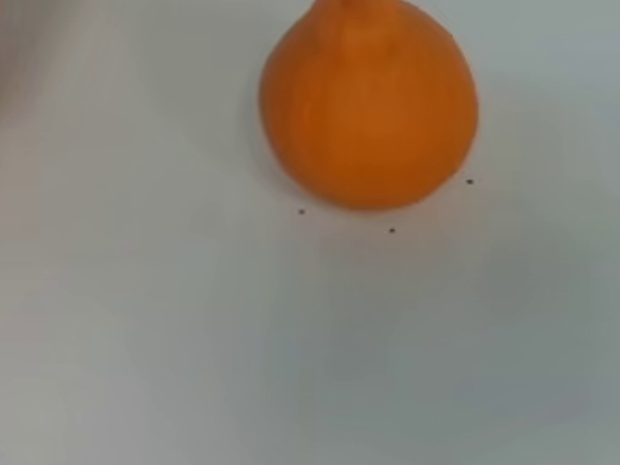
orange position in the image: [370, 101]
point [400, 281] depth (from camera) (centimeters): 47
